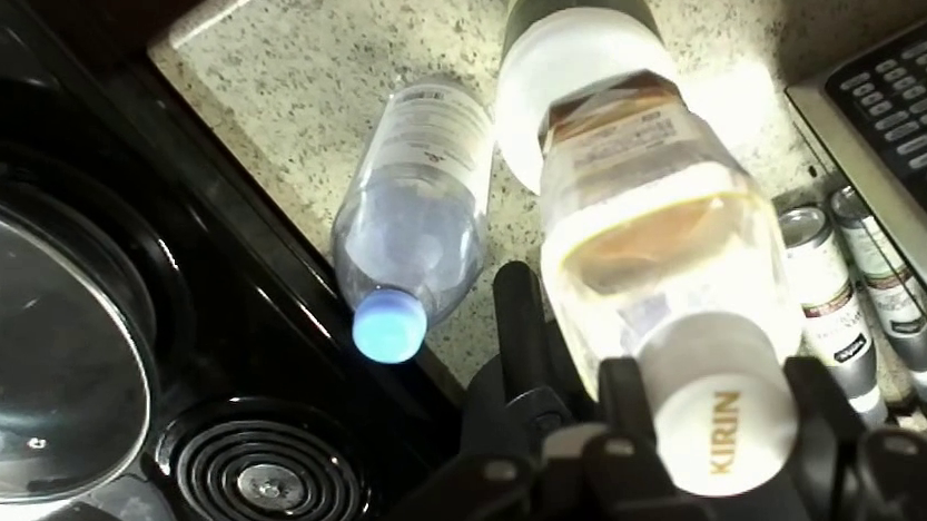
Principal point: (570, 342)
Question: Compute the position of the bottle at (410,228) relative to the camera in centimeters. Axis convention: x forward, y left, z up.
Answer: (39.3, 7.8, 5.4)

